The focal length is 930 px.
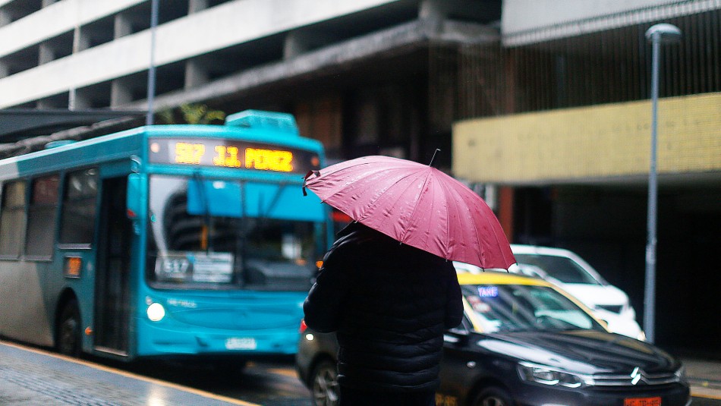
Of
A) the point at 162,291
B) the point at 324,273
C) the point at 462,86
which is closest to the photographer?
the point at 324,273

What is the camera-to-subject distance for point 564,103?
808 inches

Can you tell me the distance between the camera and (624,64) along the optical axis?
1944 cm

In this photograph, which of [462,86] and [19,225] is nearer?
[19,225]

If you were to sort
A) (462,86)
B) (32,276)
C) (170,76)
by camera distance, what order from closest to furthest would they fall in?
1. (32,276)
2. (462,86)
3. (170,76)

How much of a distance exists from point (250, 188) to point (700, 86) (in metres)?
11.1

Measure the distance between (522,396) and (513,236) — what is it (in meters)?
15.8

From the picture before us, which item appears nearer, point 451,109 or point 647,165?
point 647,165

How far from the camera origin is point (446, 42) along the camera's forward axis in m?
22.2

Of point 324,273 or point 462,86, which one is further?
point 462,86

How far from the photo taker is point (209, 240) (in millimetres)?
10133

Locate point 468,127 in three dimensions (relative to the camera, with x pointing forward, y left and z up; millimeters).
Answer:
(21672, -2511, 1762)

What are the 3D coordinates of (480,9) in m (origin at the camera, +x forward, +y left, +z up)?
(24.70, -3.18, 5.12)

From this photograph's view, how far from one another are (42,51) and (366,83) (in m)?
9.24

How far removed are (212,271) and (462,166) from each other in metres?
12.1

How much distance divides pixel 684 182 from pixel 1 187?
41.5ft

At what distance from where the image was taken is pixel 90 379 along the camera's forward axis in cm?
792

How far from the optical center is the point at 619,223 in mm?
21984

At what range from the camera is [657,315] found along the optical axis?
851 inches

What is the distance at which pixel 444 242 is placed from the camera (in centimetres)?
406

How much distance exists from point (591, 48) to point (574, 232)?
4.27 m

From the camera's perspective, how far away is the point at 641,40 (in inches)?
750

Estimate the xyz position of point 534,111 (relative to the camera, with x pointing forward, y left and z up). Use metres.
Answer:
(20.91, -3.90, 2.06)
